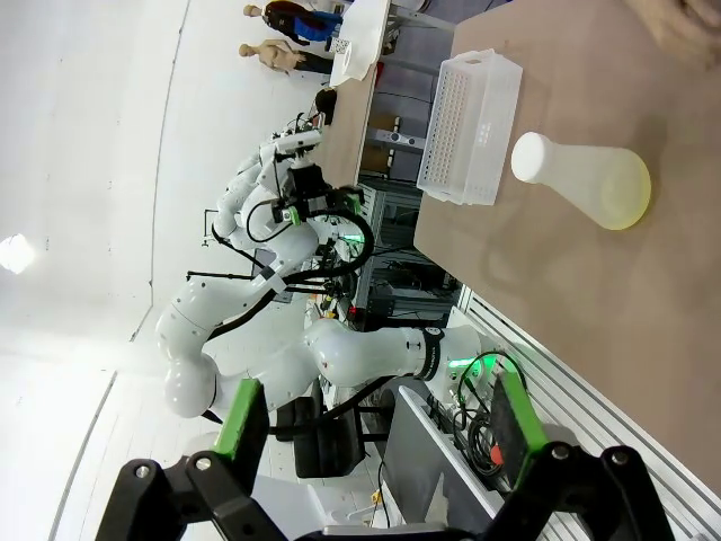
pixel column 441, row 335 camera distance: 921 millimeters.
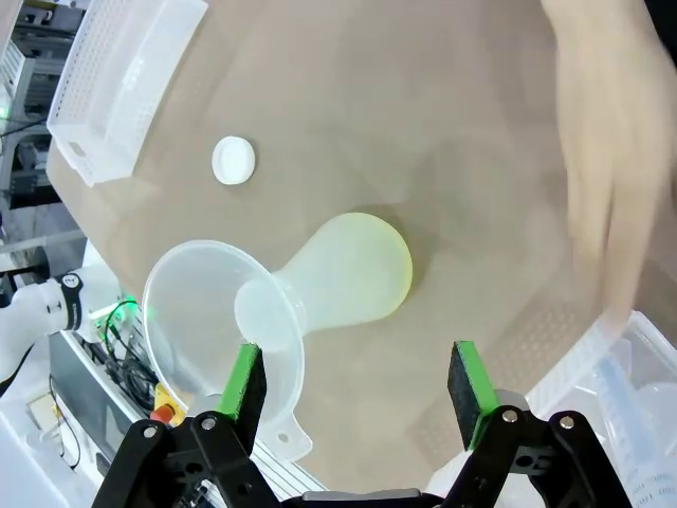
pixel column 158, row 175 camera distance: 470 millimeters.
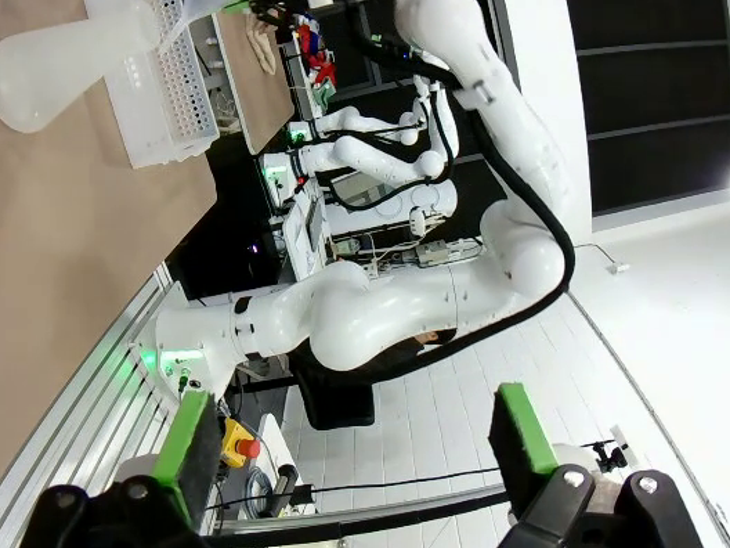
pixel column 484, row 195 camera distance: 4982 millimeters.
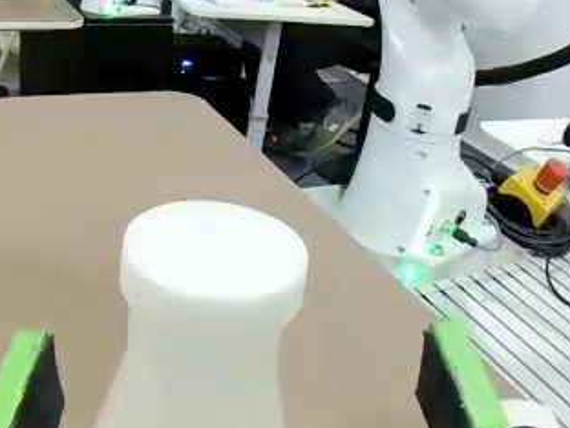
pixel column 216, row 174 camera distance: 611 millimeters.
